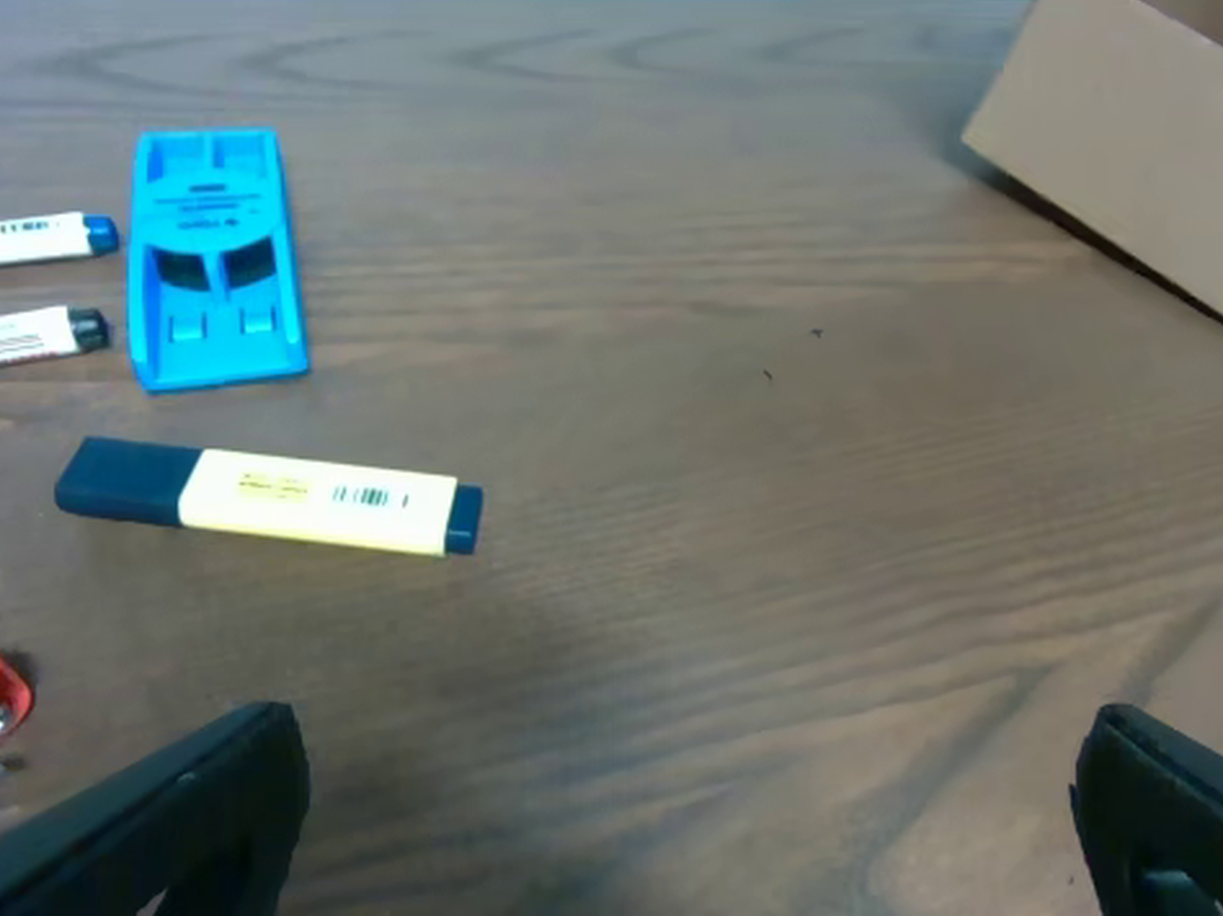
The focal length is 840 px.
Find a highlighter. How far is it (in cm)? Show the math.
Position in the image: (138, 481)
Endpoints: (62, 473), (477, 519)
Apparent size = √((477 - 62)² + (519 - 473)²) = 418 px
True size ≈ 11.5 cm
Depth = focal length × true size / apparent size = 840 × 11.5 / 418 = 23.1 cm
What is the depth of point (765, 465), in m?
0.300
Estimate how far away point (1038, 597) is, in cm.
28.0
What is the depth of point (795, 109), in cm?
50.1
